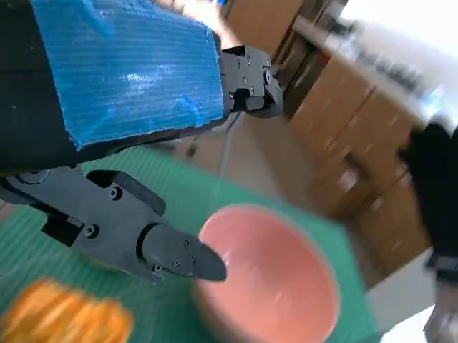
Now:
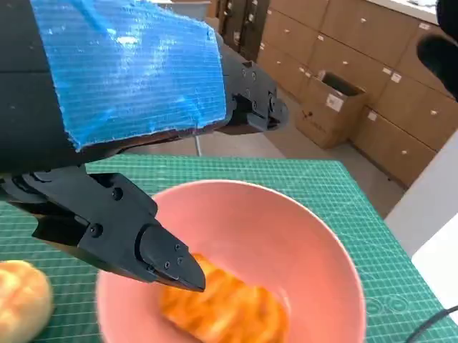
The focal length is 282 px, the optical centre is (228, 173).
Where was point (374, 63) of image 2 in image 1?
[394, 157]
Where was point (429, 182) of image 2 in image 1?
[409, 276]
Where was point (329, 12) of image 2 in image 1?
[369, 101]
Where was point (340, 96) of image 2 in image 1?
[354, 176]
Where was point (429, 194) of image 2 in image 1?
[407, 286]
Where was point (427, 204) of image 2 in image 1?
[402, 294]
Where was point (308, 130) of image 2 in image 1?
[318, 194]
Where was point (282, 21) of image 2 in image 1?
[326, 93]
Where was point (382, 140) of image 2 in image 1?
[381, 226]
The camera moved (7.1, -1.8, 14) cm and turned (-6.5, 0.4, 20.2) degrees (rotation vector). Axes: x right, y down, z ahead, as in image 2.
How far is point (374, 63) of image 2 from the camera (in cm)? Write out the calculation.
Match in image 1: (394, 157)
Lens distortion: small
With the camera's turn undone = (394, 157) rotated by (6.5, -0.4, -20.2) degrees = (374, 68)
Shift in y = 68 - 63 = 5 px, too small to triangulate
Estimated depth: about 160.3 cm
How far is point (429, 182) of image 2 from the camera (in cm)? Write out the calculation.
Match in image 1: (409, 276)
Lens distortion: small
With the camera's turn undone = (409, 276) rotated by (6.5, -0.4, -20.2) degrees = (421, 176)
Shift in x = 421 - 429 = -8 px, too small to triangulate
Estimated depth: about 86.5 cm
